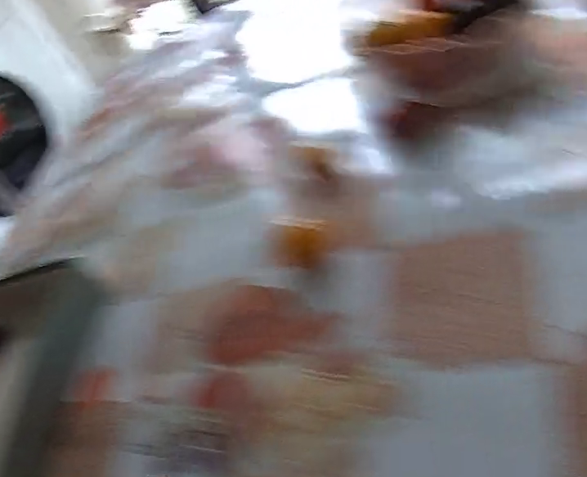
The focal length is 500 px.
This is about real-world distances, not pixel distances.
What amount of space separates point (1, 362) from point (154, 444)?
201mm

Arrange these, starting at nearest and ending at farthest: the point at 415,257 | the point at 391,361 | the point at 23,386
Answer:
the point at 391,361
the point at 415,257
the point at 23,386

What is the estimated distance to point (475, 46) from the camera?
224 mm

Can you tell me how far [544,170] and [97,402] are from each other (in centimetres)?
25.2

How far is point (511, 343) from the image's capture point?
6.33 inches

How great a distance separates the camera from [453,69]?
0.785 feet

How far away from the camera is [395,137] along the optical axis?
0.865ft

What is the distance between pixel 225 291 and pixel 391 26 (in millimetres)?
159

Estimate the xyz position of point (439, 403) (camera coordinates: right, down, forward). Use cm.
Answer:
(4.9, 5.6, 16.0)

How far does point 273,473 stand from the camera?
0.569 ft

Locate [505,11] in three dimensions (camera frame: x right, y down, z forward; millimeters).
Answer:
(106, -129, 238)

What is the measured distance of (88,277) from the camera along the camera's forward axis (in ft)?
0.953

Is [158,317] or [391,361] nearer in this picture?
[391,361]

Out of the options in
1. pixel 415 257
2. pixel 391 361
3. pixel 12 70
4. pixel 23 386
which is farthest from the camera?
pixel 12 70

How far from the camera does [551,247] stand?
17.8 cm

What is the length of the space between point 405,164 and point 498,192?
0.054 meters

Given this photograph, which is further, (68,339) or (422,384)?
(68,339)

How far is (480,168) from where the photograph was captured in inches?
8.78

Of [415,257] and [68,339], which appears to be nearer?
[415,257]

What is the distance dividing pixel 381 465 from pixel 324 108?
23.0cm

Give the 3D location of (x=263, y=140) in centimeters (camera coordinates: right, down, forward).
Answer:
(-2.1, -6.5, 32.8)

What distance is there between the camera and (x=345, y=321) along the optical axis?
0.202 meters

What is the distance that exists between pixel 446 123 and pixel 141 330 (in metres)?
0.197
